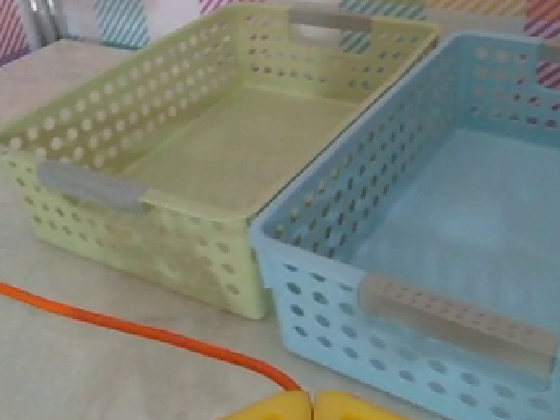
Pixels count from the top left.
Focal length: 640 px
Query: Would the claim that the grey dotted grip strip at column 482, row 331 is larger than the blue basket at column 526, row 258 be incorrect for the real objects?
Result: Yes.
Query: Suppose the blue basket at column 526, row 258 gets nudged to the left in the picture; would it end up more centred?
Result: Yes.
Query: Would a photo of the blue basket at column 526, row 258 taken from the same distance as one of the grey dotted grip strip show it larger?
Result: Yes.
